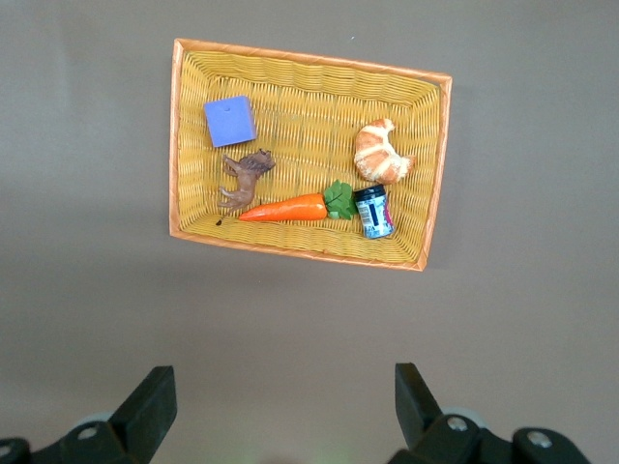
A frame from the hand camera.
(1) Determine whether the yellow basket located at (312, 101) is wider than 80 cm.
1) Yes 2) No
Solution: 2)
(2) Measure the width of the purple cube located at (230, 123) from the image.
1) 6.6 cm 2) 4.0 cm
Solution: 1)
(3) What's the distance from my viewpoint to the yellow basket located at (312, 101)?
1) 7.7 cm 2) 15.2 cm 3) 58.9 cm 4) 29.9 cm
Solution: 3)
